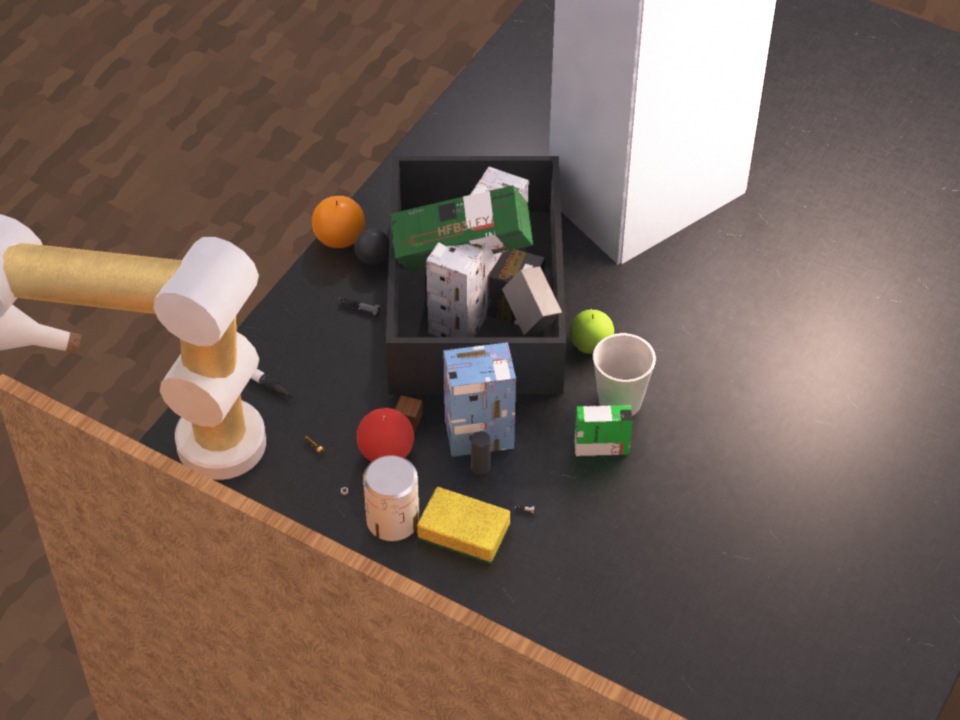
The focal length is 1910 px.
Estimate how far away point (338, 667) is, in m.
2.450
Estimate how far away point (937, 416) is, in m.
2.820
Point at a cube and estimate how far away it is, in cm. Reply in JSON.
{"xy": [410, 410], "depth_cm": 278.5}
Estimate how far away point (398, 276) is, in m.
2.964
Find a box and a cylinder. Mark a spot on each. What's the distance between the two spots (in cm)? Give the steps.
Box: at (479, 396), depth ≈ 267.3 cm
Cylinder: at (480, 452), depth ≈ 271.0 cm
Difference in the image plane ≈ 8.0 cm
Depth difference = 271.0 − 267.3 = 3.7 cm
Distance = √(difference in the image plane² + depth difference²) = √(8.0² + 3.7²) = 8.8 cm
